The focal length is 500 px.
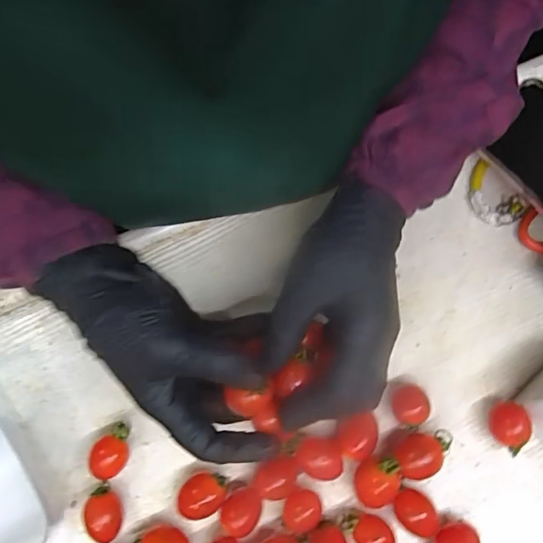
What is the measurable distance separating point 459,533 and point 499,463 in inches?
2.30

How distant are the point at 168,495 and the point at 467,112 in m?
0.308

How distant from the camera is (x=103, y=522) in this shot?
0.309 metres

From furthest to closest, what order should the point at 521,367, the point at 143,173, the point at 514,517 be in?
the point at 521,367 → the point at 514,517 → the point at 143,173

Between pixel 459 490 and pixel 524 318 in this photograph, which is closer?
pixel 459 490

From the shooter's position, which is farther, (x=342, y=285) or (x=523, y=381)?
(x=523, y=381)

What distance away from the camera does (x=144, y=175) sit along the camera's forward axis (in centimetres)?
26.7

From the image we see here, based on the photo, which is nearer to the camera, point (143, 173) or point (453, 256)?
point (143, 173)

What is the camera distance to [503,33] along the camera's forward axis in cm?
29.0

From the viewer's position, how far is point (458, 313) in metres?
0.369

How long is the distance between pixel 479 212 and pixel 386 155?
150 mm

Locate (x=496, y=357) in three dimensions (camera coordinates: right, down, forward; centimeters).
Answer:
(16.5, 6.3, 36.3)

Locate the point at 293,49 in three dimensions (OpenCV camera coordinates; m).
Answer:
(0.010, -0.099, 0.224)

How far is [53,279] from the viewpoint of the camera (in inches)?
10.68

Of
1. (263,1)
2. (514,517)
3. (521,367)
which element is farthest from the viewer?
(521,367)

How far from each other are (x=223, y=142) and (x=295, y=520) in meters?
0.232

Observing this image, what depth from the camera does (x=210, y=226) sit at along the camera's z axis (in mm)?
382

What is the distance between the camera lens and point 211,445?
10.93 inches

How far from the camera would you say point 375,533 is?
31.0 centimetres

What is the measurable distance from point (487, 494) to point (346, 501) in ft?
0.313

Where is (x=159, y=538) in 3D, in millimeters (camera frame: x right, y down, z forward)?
(-70, 166, 308)

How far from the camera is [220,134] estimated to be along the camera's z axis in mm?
259

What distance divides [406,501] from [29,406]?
0.262 m
